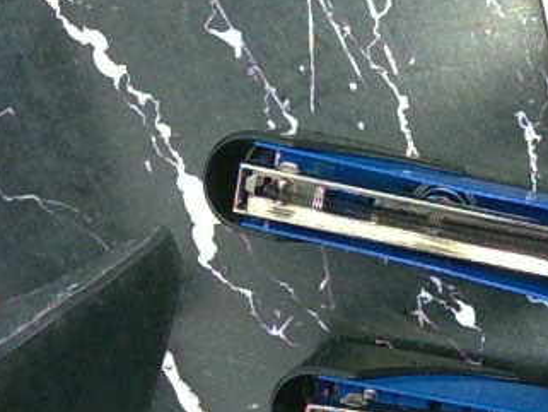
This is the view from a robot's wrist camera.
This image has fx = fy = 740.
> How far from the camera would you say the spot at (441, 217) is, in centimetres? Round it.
18
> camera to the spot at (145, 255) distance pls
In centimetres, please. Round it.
14
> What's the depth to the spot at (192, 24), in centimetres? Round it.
22
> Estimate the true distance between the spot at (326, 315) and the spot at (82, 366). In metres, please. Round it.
0.12
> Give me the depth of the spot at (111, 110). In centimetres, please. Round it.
24
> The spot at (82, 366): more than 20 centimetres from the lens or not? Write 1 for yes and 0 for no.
0
